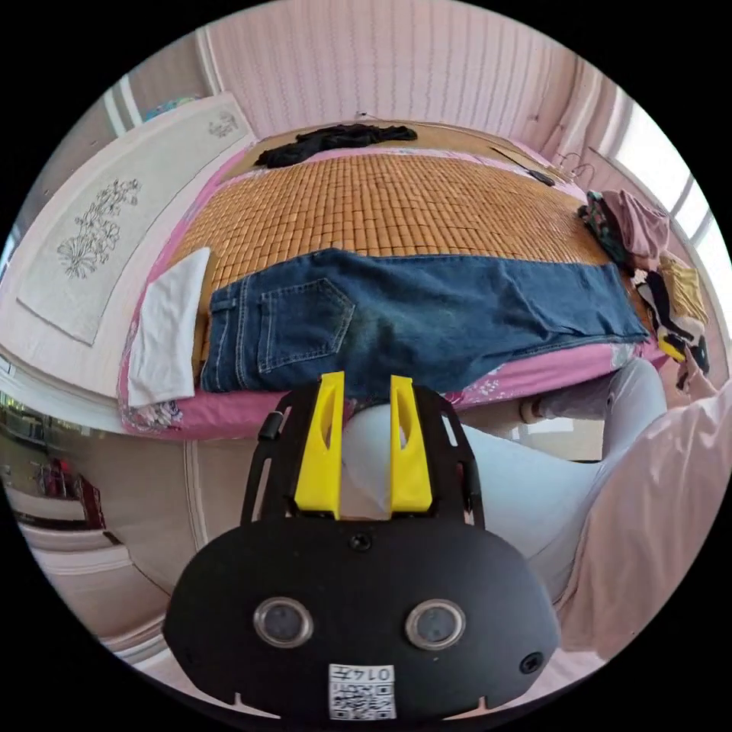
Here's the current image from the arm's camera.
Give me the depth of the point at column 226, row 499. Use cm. Around 98.4 centimetres
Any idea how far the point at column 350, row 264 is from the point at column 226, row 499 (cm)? Around 138.9 centimetres
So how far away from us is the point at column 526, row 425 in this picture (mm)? Around 1040 millimetres
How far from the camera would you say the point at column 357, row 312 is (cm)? Around 39.2 centimetres
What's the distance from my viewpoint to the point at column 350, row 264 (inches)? Around 16.0 inches
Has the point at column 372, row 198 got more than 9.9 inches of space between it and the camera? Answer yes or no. Yes
